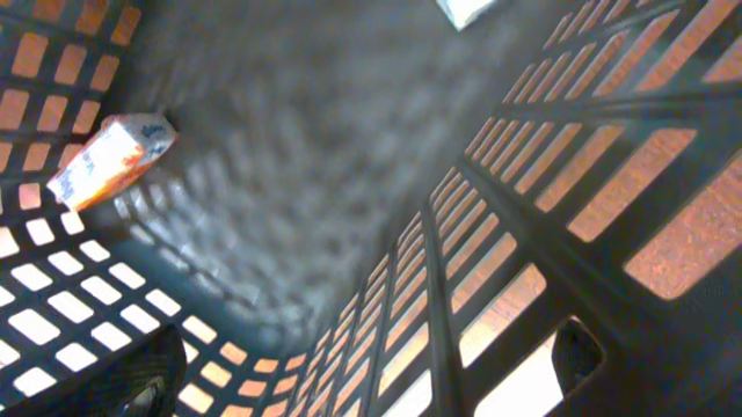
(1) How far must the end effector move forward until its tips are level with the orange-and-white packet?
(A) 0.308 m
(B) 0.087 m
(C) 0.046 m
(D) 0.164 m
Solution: (D)
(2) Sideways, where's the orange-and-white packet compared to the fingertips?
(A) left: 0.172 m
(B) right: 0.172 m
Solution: (A)
